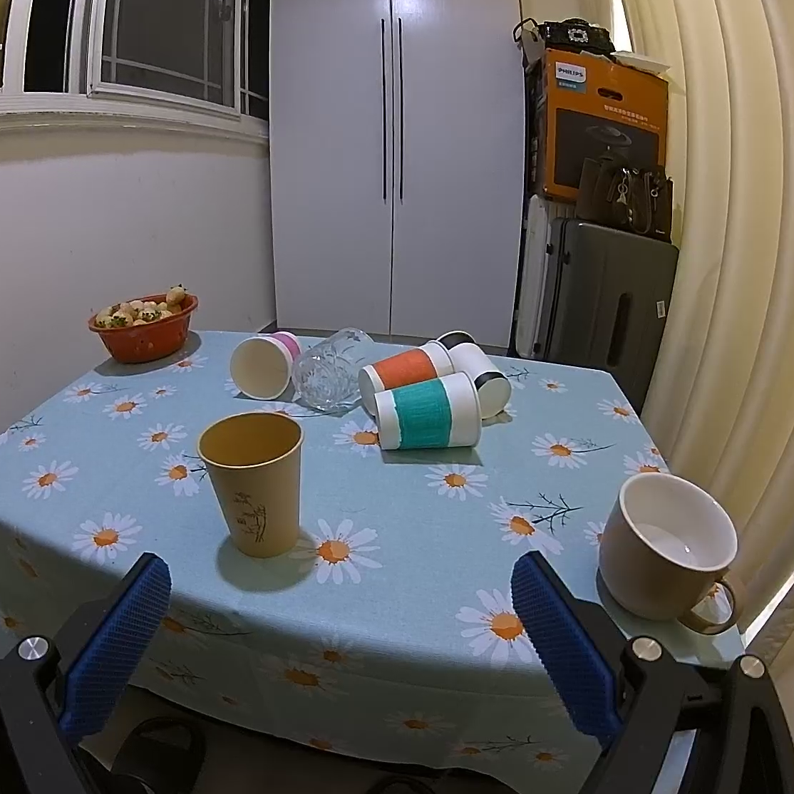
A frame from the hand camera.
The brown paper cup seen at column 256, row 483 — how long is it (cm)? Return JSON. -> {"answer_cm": 10.1}
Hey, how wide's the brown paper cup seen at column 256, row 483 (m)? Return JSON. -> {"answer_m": 0.057}
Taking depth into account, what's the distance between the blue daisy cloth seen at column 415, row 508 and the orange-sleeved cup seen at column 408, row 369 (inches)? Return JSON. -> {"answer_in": 6.4}
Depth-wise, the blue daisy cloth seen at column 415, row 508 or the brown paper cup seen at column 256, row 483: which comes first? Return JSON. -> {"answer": "brown paper cup"}
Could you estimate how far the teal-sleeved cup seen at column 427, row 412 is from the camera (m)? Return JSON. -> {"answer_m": 0.384}
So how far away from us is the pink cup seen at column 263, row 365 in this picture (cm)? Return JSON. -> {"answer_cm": 49.5}
